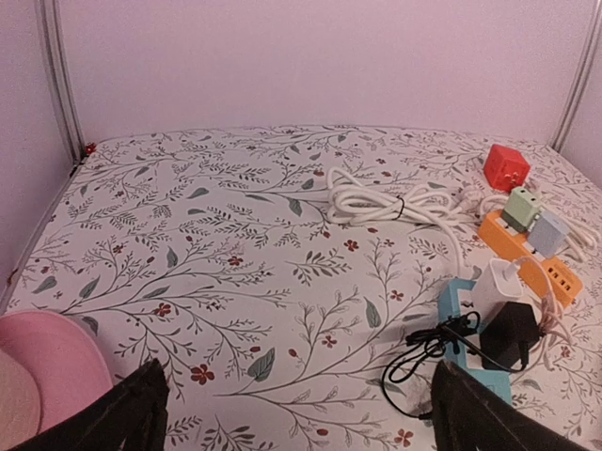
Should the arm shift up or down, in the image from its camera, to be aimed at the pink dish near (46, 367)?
Down.
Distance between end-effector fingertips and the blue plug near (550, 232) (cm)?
About 35.8 cm.
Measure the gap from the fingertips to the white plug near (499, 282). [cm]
About 21.1 cm.
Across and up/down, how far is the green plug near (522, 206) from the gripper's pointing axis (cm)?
Right 27.4 cm, down 3.7 cm.
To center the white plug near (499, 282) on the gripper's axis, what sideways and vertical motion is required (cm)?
Right 16.4 cm, down 5.5 cm.
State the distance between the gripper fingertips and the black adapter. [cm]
About 17.7 cm.
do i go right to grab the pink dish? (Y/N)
N.
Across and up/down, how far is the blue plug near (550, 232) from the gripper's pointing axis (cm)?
Right 29.3 cm, down 5.1 cm.
